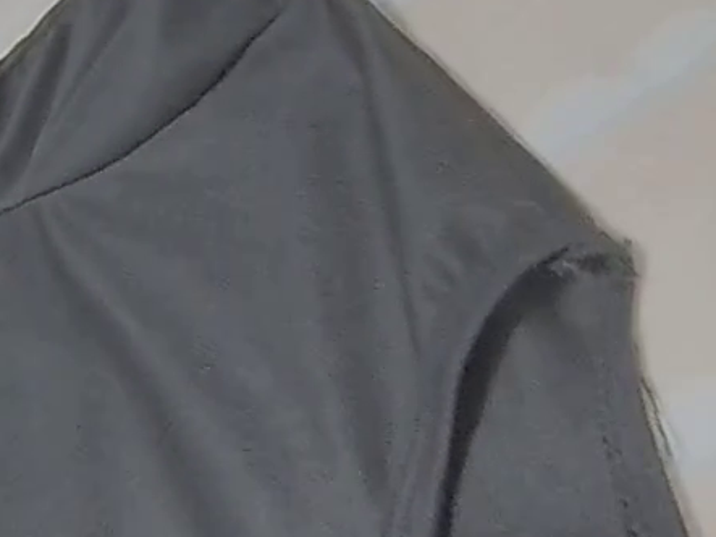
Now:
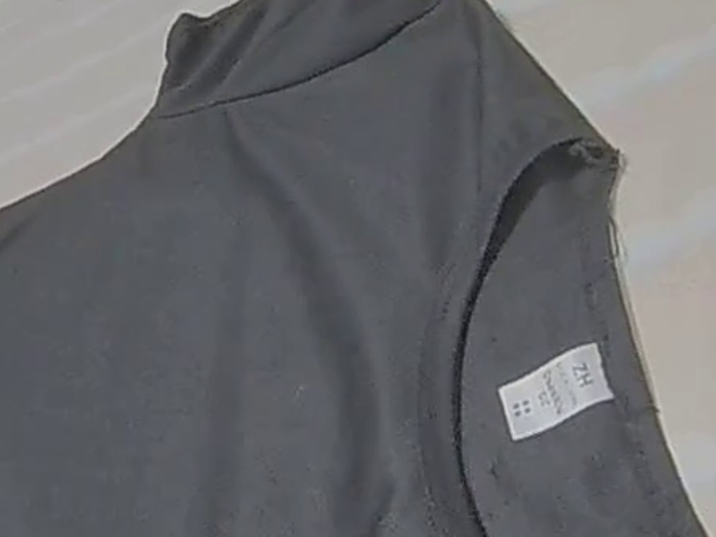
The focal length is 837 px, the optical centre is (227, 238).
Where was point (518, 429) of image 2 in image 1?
out of view
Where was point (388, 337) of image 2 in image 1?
out of view
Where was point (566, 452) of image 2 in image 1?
out of view
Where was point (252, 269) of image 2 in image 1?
[114, 477]
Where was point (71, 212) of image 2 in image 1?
out of view
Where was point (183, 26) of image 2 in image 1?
out of view
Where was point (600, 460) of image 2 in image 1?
out of view
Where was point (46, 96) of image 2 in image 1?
out of view
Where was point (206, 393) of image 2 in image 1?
out of view
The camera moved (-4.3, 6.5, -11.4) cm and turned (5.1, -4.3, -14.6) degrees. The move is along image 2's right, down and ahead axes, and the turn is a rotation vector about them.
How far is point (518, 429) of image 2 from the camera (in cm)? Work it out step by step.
Same point in image 1: out of view, so can't triangulate
Depth by eye ~ 22.8 cm
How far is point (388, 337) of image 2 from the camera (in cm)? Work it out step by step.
Same point in image 1: out of view, so can't triangulate
Depth by eye ~ 27.3 cm
